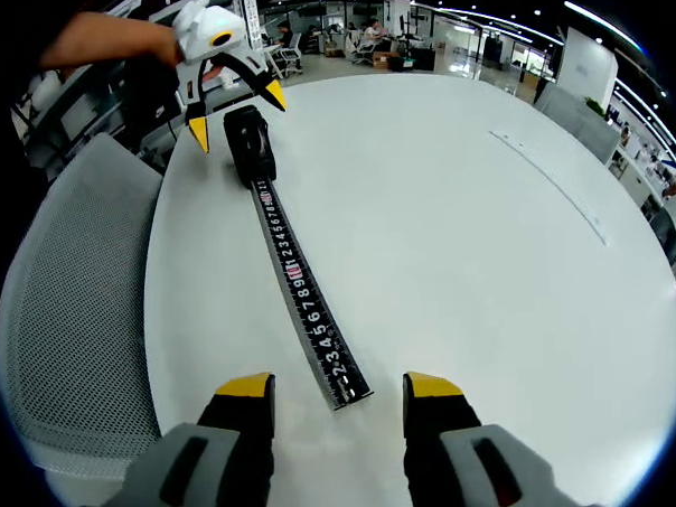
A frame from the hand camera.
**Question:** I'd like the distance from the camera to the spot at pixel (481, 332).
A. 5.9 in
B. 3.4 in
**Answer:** A

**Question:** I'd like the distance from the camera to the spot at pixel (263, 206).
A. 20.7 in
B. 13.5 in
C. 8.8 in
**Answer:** C

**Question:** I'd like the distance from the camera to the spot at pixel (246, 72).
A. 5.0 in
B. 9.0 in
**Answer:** B

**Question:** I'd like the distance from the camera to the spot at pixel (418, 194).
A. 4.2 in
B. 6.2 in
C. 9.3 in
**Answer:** C

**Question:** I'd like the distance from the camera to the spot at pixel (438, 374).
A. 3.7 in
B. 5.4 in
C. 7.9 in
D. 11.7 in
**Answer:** B

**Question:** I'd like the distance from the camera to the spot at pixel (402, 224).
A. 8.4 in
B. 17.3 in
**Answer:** A

